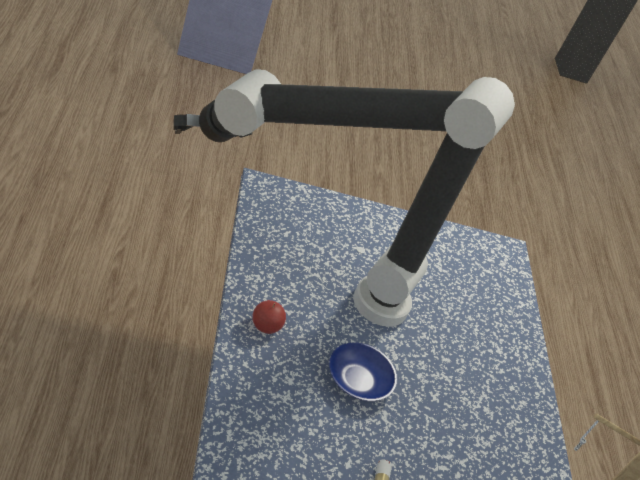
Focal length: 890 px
Point <9, 309> and point <251, 381> differ in depth, and the closer of them is point <251, 381>.
The distance from the camera to the bowl seen at <362, 371> is 176 centimeters.
Between point <9, 309> and the bowl seen at <362, 371>, the distance is 111 centimeters.
The depth at point <192, 125> is 181 centimeters.
Checking point <384, 355> against point <198, 61>, the farther from the camera turns out to be point <198, 61>.
